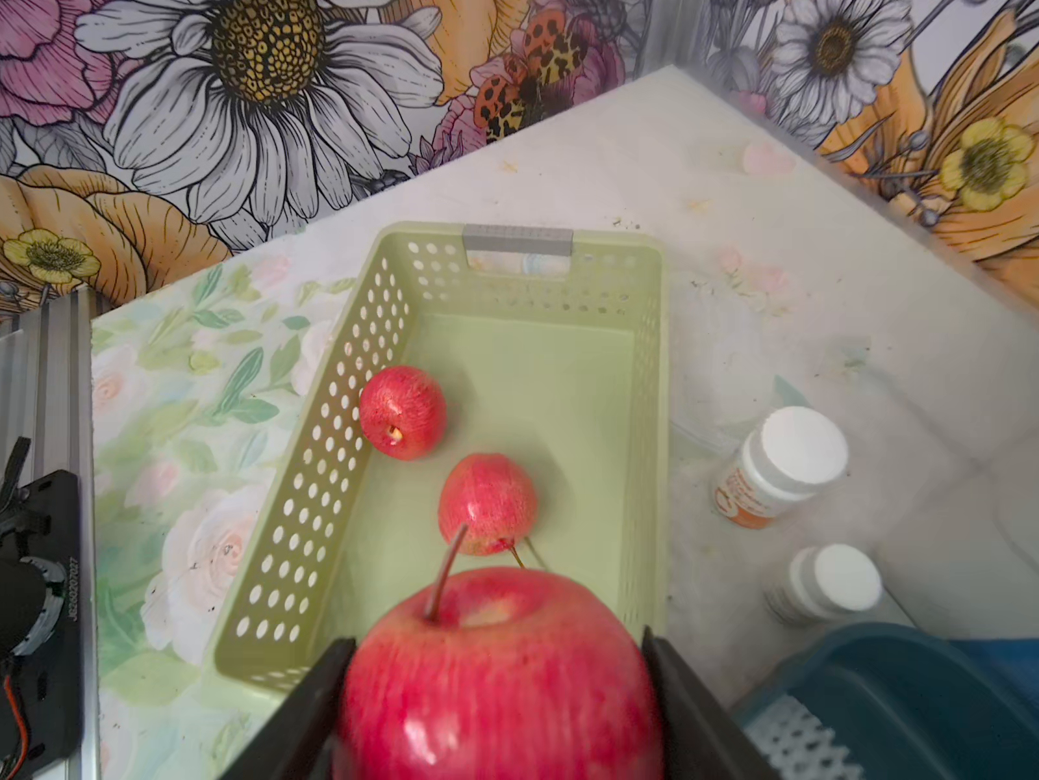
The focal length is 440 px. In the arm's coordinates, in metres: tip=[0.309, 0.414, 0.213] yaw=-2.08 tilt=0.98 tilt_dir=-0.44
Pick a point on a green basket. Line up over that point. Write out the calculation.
Green basket: at (528, 312)
Where the gripper would land: (504, 657)
Error right in the image ≈ 0.001 m
Error up in the image ≈ 0.240 m
Image right, in the arm's axes = (cos(yaw), sin(yaw)) = (cos(-2.08), sin(-2.08)) = (-0.487, -0.873)
Image up, in the arm's axes = (-sin(yaw), cos(yaw)) = (0.873, -0.487)
Move = error right × image right + error up × image up = 0.001 × (-0.487, -0.873) + 0.240 × (0.873, -0.487) = (0.209, -0.118) m
Target = tip + move = (0.309, 0.414) + (0.209, -0.118) = (0.518, 0.296) m
Distance to move = √(0.209² + (-0.118)²) = 0.240 m
Lined up to begin with (within 0.02 m)? 0.240 ≥ 0.02, so no
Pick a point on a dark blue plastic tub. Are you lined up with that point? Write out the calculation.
Dark blue plastic tub: at (922, 719)
Where the gripper would land: (504, 657)
Error right in the image ≈ 0.199 m
Error up in the image ≈ -0.022 m
Image right, in the arm's axes = (cos(yaw), sin(yaw)) = (cos(-2.08), sin(-2.08)) = (-0.487, -0.873)
Image up, in the arm's axes = (-sin(yaw), cos(yaw)) = (0.873, -0.487)
Move = error right × image right + error up × image up = 0.199 × (-0.487, -0.873) + (-0.022) × (0.873, -0.487) = (-0.116, -0.163) m
Target = tip + move = (0.309, 0.414) + (-0.116, -0.163) = (0.193, 0.251) m
Distance to move = √((-0.116)² + (-0.163)²) = 0.200 m
Lined up (within 0.02 m)? 0.200 ≥ 0.02, so no
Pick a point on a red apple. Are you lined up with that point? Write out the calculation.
Red apple: at (402, 410)
Where the gripper would land: (504, 657)
Error right in the image ≈ -0.081 m
Error up in the image ≈ 0.136 m
Image right, in the arm's axes = (cos(yaw), sin(yaw)) = (cos(-2.08), sin(-2.08)) = (-0.487, -0.873)
Image up, in the arm's axes = (-sin(yaw), cos(yaw)) = (0.873, -0.487)
Move = error right × image right + error up × image up = -0.081 × (-0.487, -0.873) + 0.136 × (0.873, -0.487) = (0.158, 0.004) m
Target = tip + move = (0.309, 0.414) + (0.158, 0.004) = (0.467, 0.418) m
Distance to move = √(0.158² + 0.004²) = 0.158 m
Lined up (within 0.02 m)? 0.158 ≥ 0.02, so no
